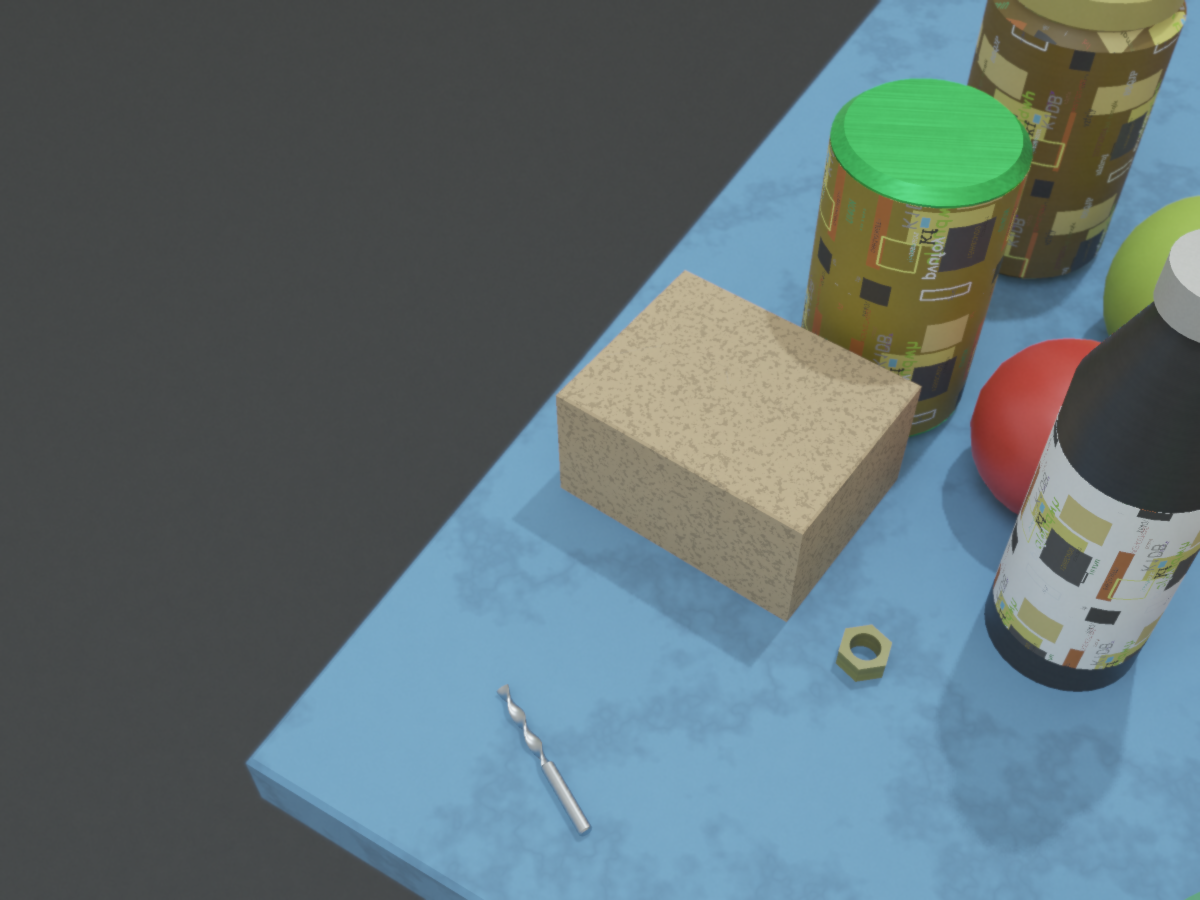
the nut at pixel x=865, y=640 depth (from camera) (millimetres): 452
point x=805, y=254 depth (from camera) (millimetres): 580
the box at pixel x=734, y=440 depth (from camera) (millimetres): 445
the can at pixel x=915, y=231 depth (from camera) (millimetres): 430
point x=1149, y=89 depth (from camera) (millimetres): 498
